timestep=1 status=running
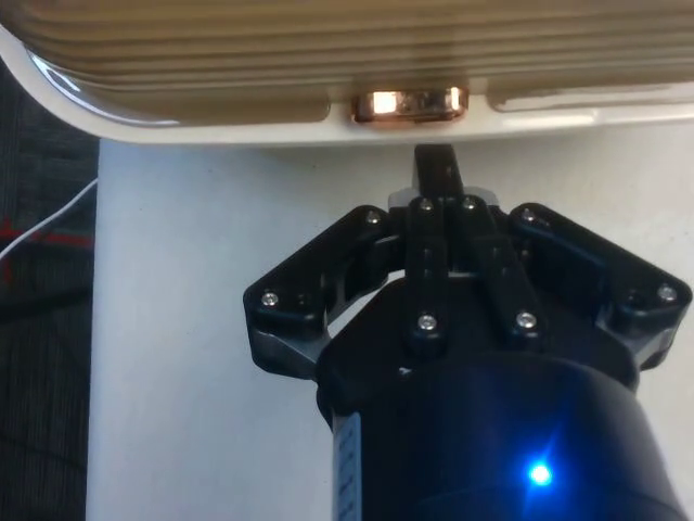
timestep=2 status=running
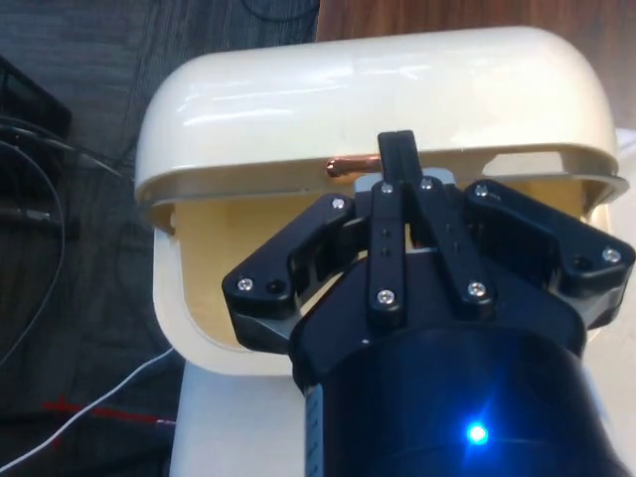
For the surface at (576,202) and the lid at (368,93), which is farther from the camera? the surface at (576,202)
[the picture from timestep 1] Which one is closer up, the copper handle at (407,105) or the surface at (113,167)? the copper handle at (407,105)
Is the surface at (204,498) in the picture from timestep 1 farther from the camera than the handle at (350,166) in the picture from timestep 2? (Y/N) Y
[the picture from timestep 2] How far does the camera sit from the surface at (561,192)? about 42.9 centimeters
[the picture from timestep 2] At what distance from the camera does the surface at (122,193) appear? about 151.5 centimeters
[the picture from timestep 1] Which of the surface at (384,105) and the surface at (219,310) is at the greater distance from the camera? the surface at (219,310)
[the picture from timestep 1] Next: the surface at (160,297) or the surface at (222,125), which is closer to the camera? the surface at (222,125)
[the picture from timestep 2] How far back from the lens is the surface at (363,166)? about 34.7 centimeters
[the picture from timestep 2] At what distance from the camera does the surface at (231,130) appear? about 36.3 centimeters
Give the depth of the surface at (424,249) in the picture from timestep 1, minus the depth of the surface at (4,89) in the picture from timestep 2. -117.3 centimeters
